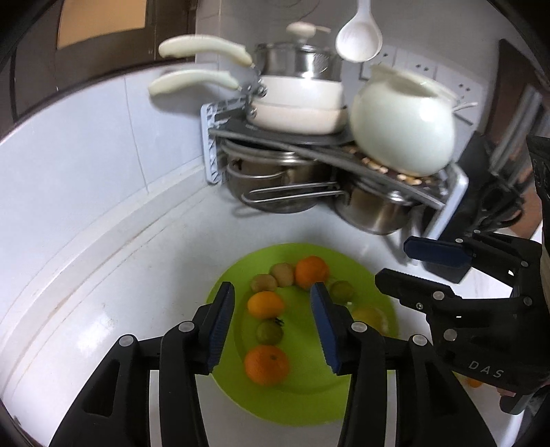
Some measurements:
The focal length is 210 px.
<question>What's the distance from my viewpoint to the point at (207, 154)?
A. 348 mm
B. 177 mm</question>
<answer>A.</answer>
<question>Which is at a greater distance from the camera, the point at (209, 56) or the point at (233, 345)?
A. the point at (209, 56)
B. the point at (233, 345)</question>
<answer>A.</answer>
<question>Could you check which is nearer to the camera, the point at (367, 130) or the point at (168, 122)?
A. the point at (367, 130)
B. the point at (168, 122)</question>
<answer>A.</answer>
